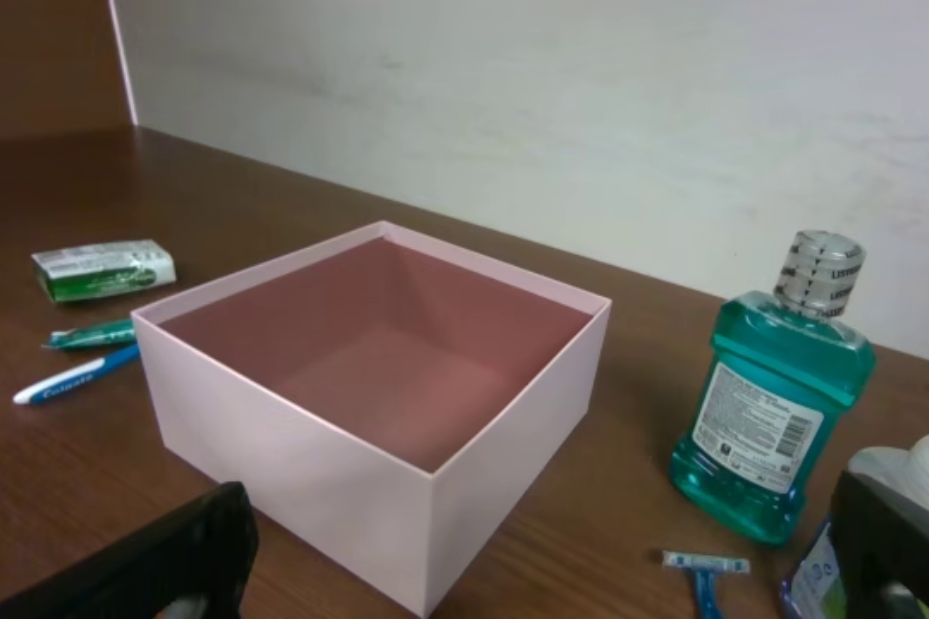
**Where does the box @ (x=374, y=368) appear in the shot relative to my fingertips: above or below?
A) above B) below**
A)

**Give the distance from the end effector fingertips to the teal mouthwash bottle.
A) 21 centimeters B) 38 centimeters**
A)

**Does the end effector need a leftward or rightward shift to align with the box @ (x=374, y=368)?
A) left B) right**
A)

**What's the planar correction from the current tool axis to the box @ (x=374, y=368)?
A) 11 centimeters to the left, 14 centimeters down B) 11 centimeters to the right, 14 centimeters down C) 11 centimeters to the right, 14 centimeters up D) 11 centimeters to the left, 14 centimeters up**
A)

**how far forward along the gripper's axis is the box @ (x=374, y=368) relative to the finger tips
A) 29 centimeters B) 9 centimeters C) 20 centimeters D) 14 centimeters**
A)

